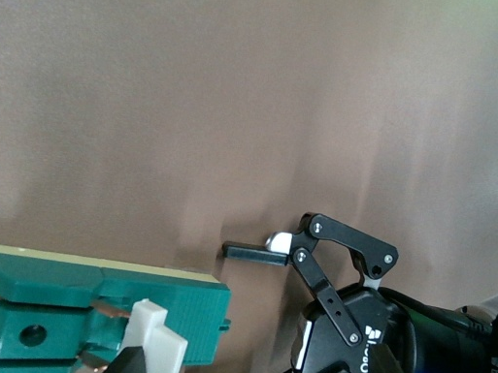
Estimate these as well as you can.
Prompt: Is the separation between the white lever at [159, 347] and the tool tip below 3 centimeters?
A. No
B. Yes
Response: A

